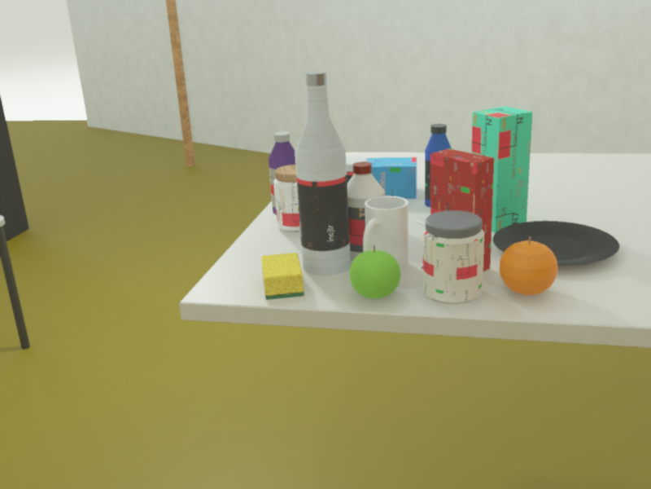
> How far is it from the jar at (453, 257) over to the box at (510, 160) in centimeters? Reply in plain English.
Around 32.1 centimetres, point to point.
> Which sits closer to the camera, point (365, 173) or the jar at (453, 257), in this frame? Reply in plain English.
The jar at (453, 257) sits closer.
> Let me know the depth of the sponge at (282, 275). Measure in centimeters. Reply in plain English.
Somewhere near 102.6 centimetres.
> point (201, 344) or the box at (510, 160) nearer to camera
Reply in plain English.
the box at (510, 160)
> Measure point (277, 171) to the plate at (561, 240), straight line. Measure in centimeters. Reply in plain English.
Best guess: 49.7 centimetres.
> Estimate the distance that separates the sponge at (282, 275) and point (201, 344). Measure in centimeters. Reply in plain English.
That's roughly 142.6 centimetres.
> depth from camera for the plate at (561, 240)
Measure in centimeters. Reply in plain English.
Looks like 117.8 centimetres.
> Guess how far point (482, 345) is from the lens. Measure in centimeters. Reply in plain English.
Close to 228.1 centimetres.
